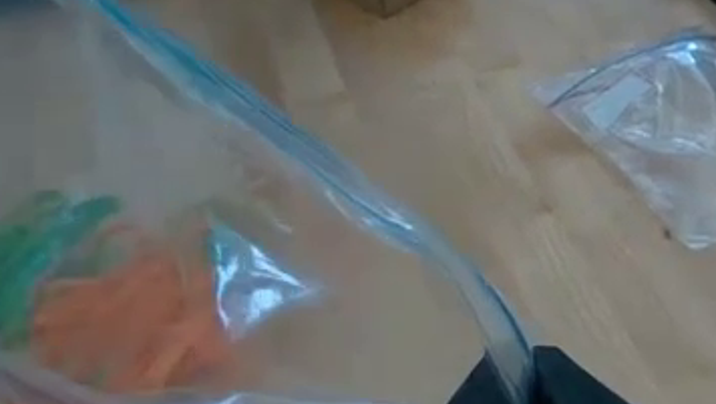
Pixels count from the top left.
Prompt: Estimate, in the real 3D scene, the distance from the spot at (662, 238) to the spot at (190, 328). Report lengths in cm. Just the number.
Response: 25.7

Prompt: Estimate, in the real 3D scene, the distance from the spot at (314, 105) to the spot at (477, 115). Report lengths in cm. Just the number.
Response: 11.5

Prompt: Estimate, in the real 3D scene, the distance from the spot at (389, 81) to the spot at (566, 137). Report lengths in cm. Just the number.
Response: 13.8

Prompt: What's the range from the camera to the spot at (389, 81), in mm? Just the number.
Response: 483

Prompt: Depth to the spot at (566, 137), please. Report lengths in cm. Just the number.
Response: 41.3

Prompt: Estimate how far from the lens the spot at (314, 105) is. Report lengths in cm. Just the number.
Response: 47.7

